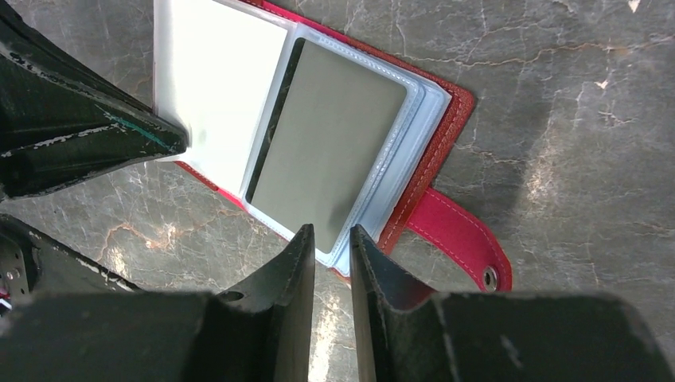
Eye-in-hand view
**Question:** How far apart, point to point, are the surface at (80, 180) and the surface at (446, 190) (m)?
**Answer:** Roughly 0.174 m.

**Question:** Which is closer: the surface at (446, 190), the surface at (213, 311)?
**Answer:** The surface at (213, 311).

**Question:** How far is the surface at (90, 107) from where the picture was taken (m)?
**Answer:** Roughly 0.154 m.

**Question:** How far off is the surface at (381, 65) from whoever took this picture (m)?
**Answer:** Roughly 0.138 m.

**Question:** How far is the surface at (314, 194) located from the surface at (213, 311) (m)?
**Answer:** Roughly 0.126 m.

